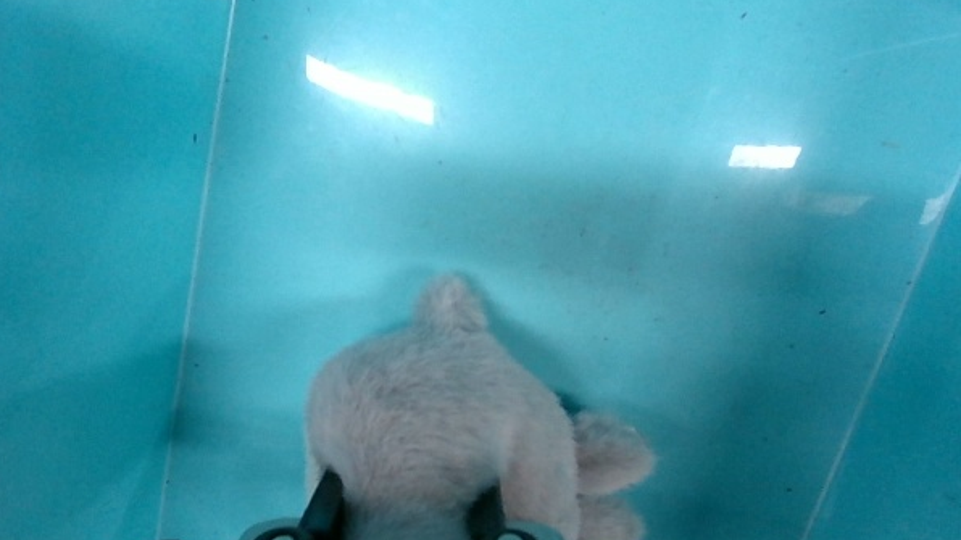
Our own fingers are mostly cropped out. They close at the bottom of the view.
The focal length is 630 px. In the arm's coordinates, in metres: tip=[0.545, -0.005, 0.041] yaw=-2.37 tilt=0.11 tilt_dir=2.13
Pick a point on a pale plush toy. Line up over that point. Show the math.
Pale plush toy: pixel (445, 445)
Where the gripper would land: (422, 444)
Gap right in the image ≈ 0.010 m
Gap up in the image ≈ 0.028 m
Image right, in the arm's axes = (cos(yaw), sin(yaw)) = (cos(-2.37), sin(-2.37)) = (-0.717, -0.697)
Image up, in the arm's axes = (-sin(yaw), cos(yaw)) = (0.697, -0.717)
Move = gap right × image right + gap up × image up = 0.010 × (-0.717, -0.697) + 0.028 × (0.697, -0.717) = (0.012, -0.027) m
New position = tip + move = (0.545, -0.005) + (0.012, -0.027) = (0.557, -0.032) m
Length of the move = √(0.012² + (-0.027)²) = 0.030 m
Lined up before the move (within 0.02 m)? 0.030 ≥ 0.02, so no
